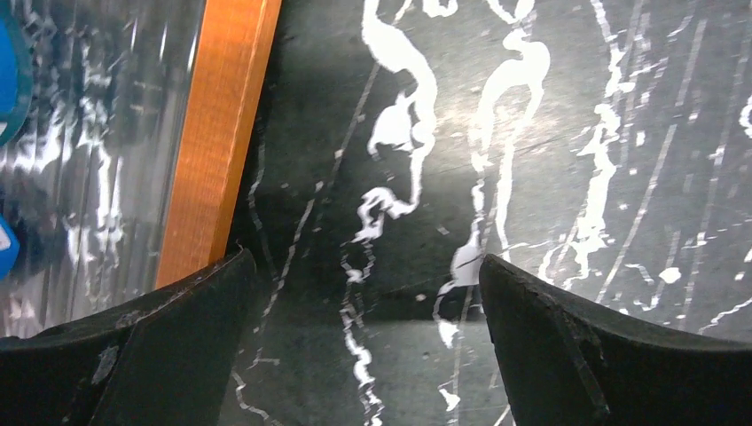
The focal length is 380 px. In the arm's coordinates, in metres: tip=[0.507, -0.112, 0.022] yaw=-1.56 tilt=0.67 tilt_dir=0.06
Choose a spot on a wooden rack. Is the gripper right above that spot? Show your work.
Wooden rack: at (217, 141)
Going straight down, the gripper lands at: (363, 259)
Error right in the image ≈ -0.048 m
Error up in the image ≈ 0.046 m
Image right, in the arm's axes = (cos(yaw), sin(yaw)) = (cos(-1.56), sin(-1.56)) = (0.011, -1.000)
Image up, in the arm's axes = (-sin(yaw), cos(yaw)) = (1.000, 0.011)
Move = error right × image right + error up × image up = -0.048 × (0.011, -1.000) + 0.046 × (1.000, 0.011) = (0.045, 0.049) m
New position = tip + move = (0.507, -0.112) + (0.045, 0.049) = (0.552, -0.063) m
Length of the move = √(0.045² + 0.049²) = 0.067 m
Lined up (within 0.02 m)? 0.067 ≥ 0.02, so no
